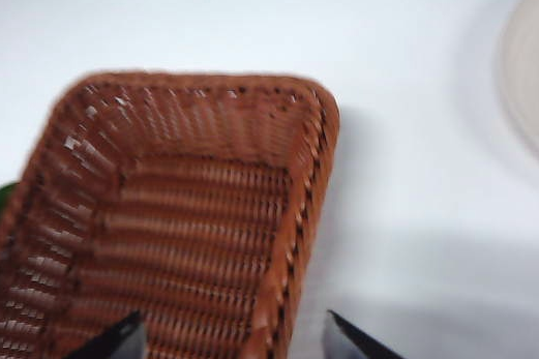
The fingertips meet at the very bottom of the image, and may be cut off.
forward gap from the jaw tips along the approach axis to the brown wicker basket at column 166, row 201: 214 millimetres.
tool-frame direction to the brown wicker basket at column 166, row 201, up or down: Down.
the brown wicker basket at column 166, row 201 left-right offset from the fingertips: Left 50 millimetres.
